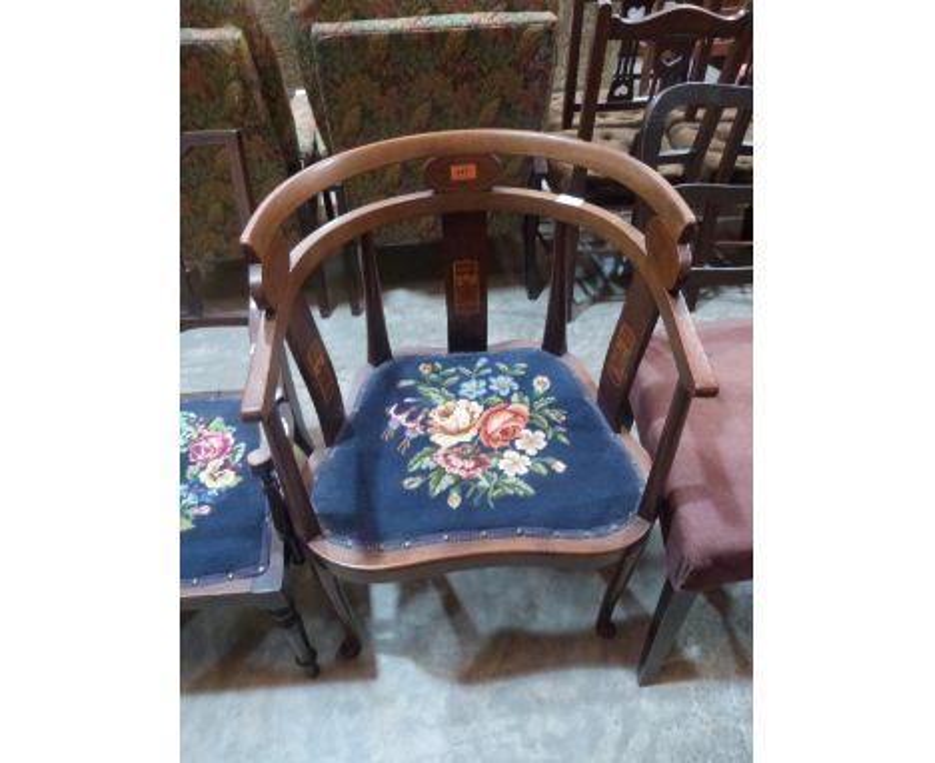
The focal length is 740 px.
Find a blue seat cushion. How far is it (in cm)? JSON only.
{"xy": [472, 454], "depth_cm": 116.6}
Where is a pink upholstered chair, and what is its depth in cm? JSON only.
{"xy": [714, 420], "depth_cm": 116.1}
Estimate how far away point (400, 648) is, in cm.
136.7
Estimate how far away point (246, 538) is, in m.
1.17
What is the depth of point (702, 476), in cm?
108.4
